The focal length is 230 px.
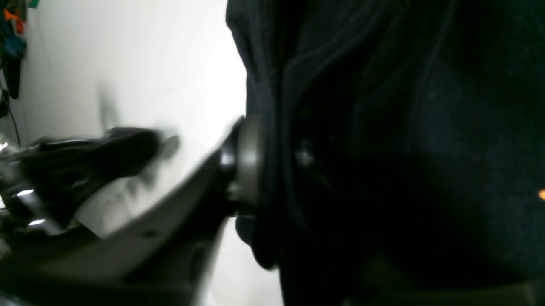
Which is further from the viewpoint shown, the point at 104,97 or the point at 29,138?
the point at 29,138

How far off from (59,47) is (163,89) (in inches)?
10.83

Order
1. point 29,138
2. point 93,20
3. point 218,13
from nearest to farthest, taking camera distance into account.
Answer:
point 218,13 < point 93,20 < point 29,138

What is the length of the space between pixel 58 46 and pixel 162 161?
0.304 metres

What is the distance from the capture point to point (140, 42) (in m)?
0.244

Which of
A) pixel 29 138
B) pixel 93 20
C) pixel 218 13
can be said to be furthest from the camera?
pixel 29 138

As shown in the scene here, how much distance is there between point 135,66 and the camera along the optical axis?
0.828ft

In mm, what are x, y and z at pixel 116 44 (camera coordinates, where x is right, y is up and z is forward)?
(-181, 126, 268)

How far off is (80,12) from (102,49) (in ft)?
0.252

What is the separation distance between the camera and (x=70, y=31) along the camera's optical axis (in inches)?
13.04

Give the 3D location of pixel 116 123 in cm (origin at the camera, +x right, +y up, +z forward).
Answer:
(-19.0, 3.6, 28.1)

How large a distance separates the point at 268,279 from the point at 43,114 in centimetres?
49.6

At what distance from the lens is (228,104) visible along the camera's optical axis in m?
0.189

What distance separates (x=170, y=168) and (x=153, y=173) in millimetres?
30

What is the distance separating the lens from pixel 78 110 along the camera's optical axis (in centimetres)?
33.7

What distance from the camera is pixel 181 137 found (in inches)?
8.72

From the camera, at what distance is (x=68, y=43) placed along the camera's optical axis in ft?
1.111

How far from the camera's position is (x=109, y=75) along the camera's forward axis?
0.282 m

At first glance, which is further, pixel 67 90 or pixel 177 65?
pixel 67 90

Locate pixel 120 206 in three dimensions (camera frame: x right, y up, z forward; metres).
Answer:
(-0.194, -0.068, 0.296)

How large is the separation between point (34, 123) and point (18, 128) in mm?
107

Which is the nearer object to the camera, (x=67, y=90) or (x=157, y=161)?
(x=157, y=161)

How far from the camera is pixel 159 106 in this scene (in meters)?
0.236
